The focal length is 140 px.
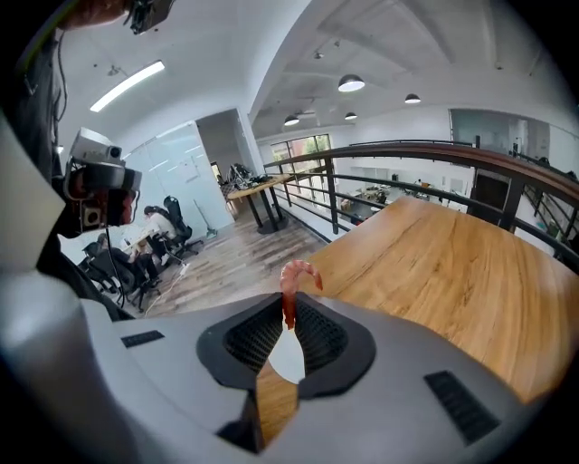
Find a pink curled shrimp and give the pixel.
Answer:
(292, 283)

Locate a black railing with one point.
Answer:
(435, 153)

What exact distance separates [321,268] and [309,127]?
5.359 meters

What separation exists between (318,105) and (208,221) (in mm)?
4725

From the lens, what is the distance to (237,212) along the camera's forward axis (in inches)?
118.48

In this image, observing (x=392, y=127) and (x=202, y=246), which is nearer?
(x=202, y=246)

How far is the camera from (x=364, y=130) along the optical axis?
4.223m

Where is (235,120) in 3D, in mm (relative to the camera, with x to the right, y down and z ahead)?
(-981, -2026, 2062)

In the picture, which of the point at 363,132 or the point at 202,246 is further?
the point at 363,132

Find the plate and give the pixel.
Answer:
(286,359)

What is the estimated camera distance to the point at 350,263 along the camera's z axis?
31.1 centimetres

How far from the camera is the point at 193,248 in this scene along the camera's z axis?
2.054 meters

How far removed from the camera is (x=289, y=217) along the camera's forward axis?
83.76 inches

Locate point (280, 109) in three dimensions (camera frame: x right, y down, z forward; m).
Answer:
(-0.262, -3.769, 3.462)

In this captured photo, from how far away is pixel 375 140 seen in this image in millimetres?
4066

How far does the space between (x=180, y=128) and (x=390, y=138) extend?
5844 mm

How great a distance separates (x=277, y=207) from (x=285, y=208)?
7.95 inches

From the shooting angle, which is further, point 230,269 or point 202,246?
point 202,246

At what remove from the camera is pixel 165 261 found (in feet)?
5.759

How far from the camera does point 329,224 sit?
62.22 inches
